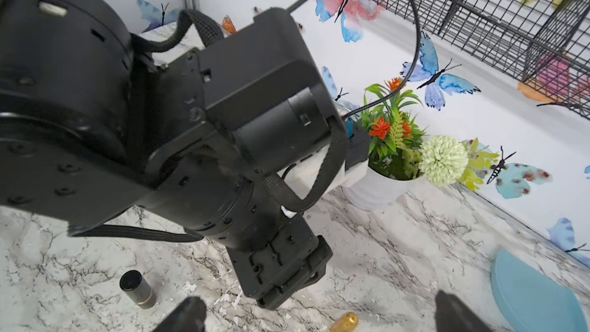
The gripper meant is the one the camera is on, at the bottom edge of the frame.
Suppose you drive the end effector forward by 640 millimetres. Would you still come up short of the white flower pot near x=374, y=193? no
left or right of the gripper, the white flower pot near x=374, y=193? right
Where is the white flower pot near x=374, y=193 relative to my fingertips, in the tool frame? 90 millimetres to the right, then 154 millimetres down, then 294 millimetres forward
